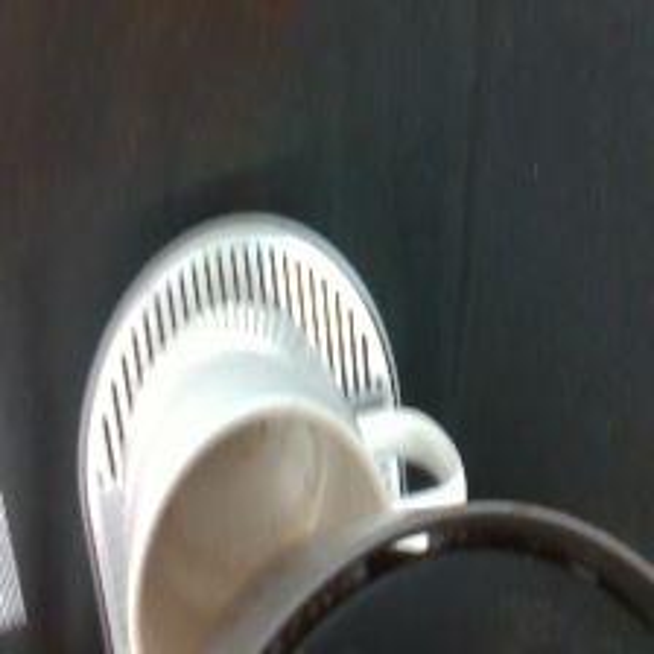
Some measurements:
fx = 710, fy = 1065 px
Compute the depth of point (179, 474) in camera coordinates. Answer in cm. 23.7
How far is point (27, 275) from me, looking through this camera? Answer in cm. 31.9
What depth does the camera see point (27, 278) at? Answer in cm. 32.0
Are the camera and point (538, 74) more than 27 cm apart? yes
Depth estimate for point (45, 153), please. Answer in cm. 31.3
